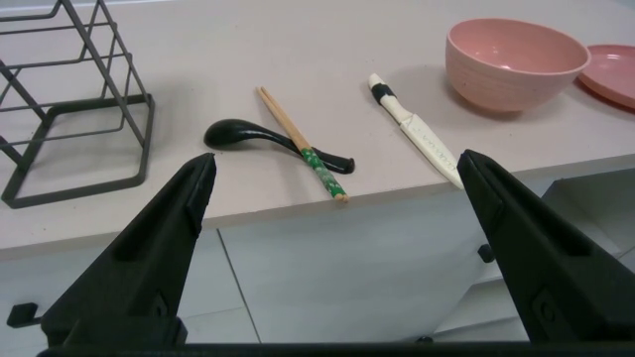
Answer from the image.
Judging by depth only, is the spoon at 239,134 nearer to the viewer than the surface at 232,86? Yep.
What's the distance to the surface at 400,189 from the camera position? 30.3 centimetres.
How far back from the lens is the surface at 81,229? 27.4 centimetres.
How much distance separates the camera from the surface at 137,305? 6.9 centimetres.
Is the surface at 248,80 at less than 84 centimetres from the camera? Yep.
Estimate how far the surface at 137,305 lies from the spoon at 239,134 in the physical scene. 27.2 centimetres.
